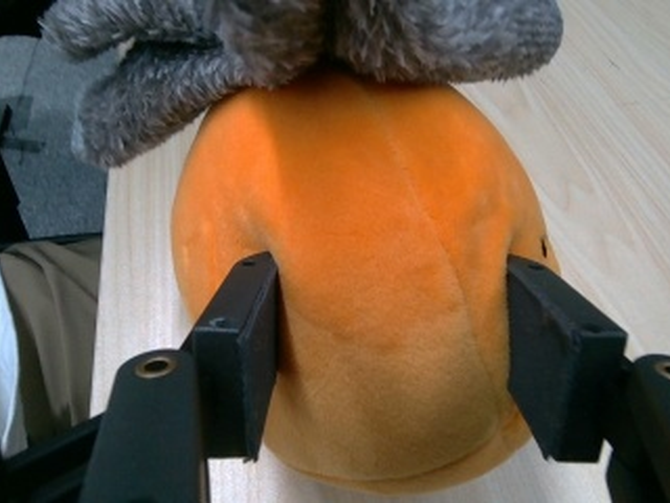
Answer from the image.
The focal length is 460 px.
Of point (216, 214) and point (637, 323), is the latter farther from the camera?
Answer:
yes
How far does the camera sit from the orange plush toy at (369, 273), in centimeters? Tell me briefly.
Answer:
Approximately 9 centimetres.
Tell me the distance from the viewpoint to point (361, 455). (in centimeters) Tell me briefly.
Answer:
Roughly 9 centimetres from the viewpoint.
